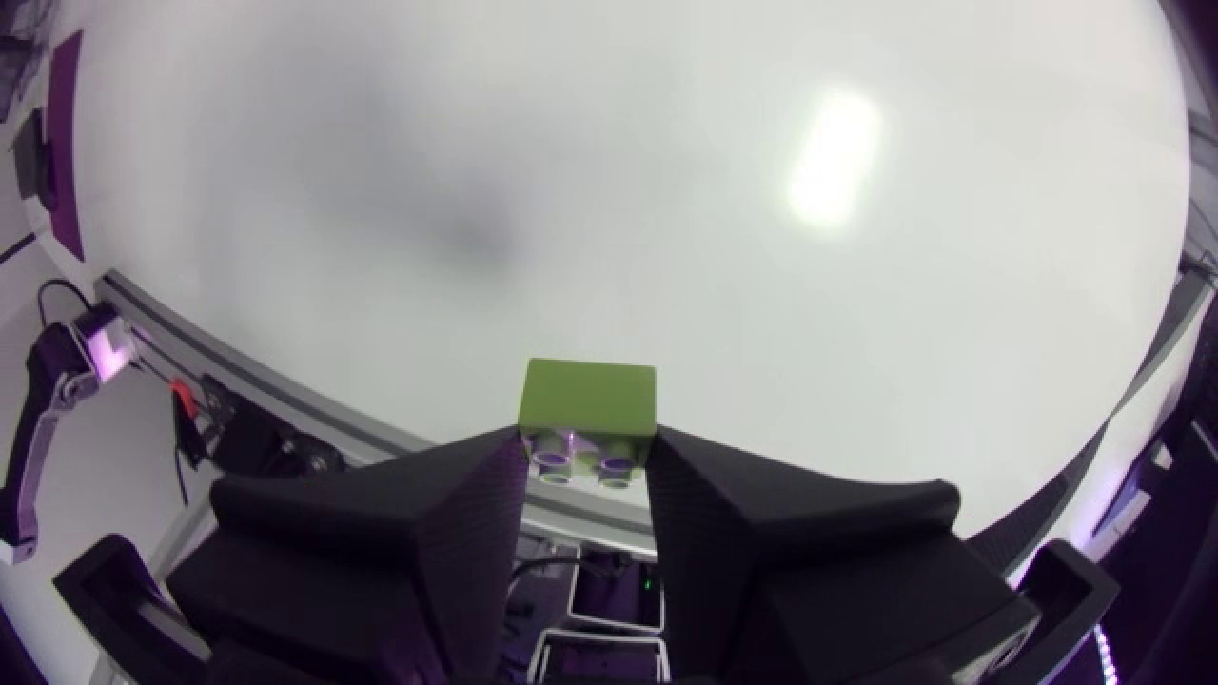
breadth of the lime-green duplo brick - 0.03 meters.
